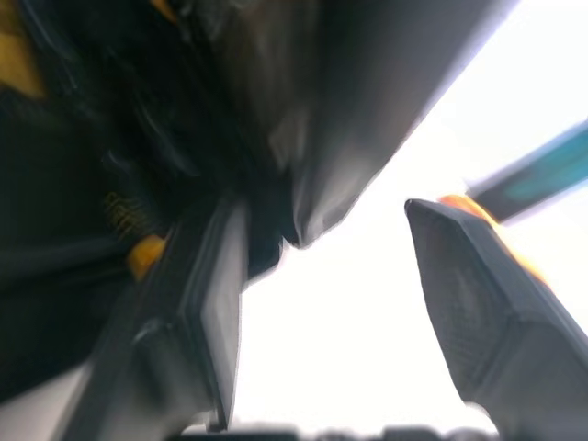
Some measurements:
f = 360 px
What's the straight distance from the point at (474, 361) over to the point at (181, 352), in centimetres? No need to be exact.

5 cm

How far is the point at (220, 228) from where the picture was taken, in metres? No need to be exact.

0.07 m

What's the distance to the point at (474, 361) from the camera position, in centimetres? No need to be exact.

7 cm

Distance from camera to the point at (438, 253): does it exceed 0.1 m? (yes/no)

no

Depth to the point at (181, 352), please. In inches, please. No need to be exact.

2 in

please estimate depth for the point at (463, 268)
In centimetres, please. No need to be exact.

7 cm

